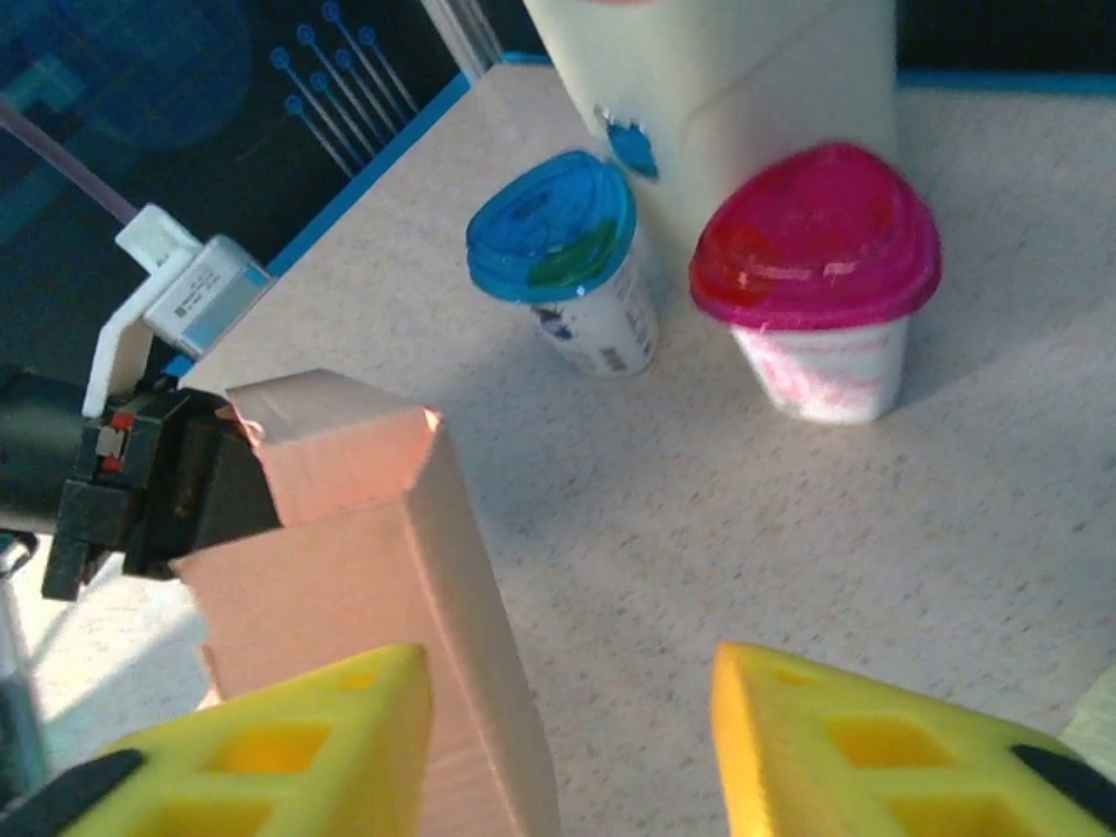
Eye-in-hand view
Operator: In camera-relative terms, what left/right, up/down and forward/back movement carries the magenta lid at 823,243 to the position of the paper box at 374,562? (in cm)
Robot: 13.6 to the left; 9.5 down; 13.9 back
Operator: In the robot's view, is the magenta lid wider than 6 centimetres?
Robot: Yes.
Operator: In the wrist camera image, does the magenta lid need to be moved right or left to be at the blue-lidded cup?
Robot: left
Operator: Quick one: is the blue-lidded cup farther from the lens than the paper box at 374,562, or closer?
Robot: farther
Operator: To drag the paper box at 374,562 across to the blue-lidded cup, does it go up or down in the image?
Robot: up
